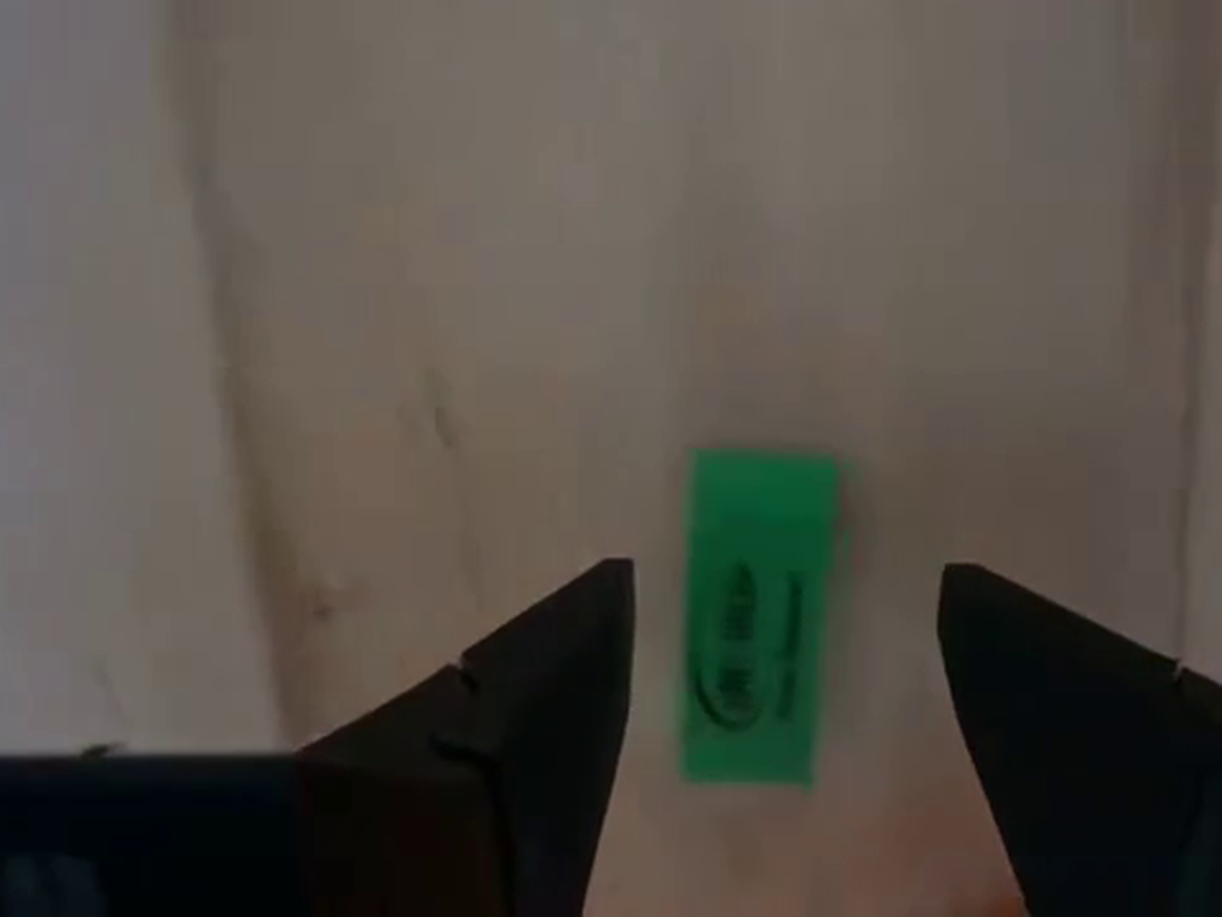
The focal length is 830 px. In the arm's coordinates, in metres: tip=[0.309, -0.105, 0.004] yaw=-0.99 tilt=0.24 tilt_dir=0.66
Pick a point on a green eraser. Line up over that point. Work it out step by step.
Green eraser: at (759, 648)
Going straight down, the gripper lands at: (796, 585)
Offset right in the picture ≈ -0.005 m
Offset up in the picture ≈ -0.010 m
Picture right, in the arm's axes = (cos(yaw), sin(yaw)) = (cos(-0.99), sin(-0.99)) = (0.549, -0.836)
Picture up, in the arm's axes = (-sin(yaw), cos(yaw)) = (0.836, 0.549)
Move = offset right × picture right + offset up × picture up = -0.005 × (0.549, -0.836) + (-0.010) × (0.836, 0.549) = (-0.011, -0.001) m
Target = tip + move = (0.309, -0.105) + (-0.011, -0.001) = (0.298, -0.106) m
Distance to move = √((-0.011)² + (-0.001)²) = 0.011 m
Lined up to begin with (within 0.02 m)? 0.011 < 0.02, so yes
